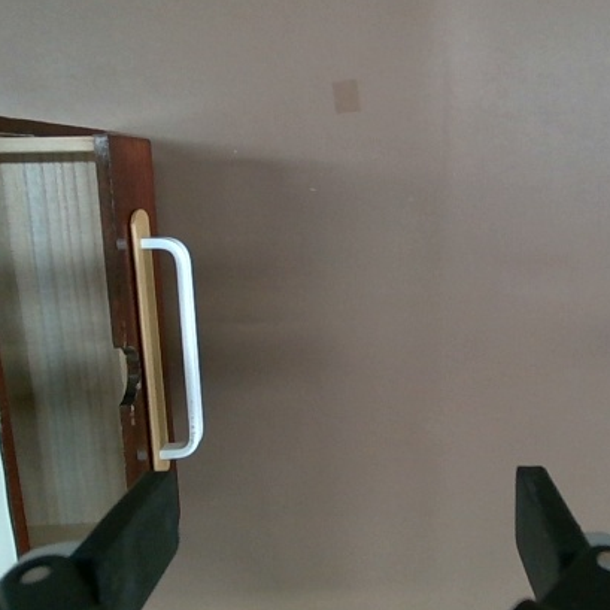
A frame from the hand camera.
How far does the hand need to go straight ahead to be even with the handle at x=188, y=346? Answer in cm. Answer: 25.8 cm ahead.
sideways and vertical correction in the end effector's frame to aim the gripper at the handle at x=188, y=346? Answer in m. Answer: Move 0.131 m to the left and 0.051 m down.
